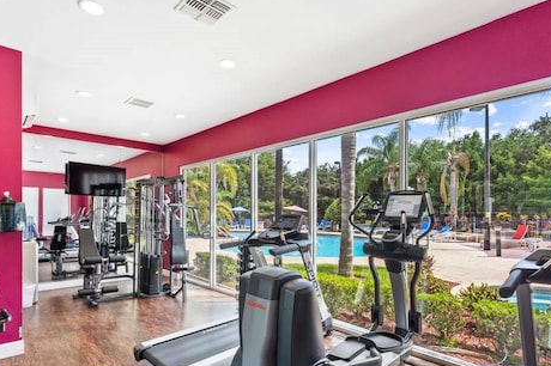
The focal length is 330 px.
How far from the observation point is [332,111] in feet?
13.4

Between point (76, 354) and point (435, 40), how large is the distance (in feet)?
14.9

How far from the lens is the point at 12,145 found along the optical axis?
310 centimetres

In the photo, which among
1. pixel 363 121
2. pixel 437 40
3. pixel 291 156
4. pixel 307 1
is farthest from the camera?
pixel 291 156

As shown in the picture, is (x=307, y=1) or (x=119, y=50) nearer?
(x=307, y=1)

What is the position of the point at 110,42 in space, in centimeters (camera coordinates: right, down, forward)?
(-154, -130, 311)

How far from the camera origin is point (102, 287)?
5.32 meters

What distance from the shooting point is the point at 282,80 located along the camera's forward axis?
404 centimetres

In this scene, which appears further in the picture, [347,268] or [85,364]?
[347,268]

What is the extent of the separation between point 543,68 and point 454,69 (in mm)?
638

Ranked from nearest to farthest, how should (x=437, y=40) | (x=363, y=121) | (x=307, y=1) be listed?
(x=307, y=1)
(x=437, y=40)
(x=363, y=121)

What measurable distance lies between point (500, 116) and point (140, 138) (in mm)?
6071

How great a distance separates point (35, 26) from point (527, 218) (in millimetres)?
4429

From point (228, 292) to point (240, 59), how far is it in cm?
386

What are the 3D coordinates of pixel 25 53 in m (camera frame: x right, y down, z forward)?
(-2.48, -1.28, 3.26)

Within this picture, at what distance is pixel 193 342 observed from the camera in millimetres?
3036

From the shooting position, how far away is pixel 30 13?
8.68 feet

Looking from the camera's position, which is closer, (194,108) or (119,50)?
(119,50)

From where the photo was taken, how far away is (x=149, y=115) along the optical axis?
527cm

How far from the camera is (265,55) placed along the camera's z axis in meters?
3.43

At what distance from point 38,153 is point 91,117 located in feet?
6.74

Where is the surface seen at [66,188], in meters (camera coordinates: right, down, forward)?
(-3.53, 0.10, 5.38)

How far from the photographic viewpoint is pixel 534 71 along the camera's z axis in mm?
2674
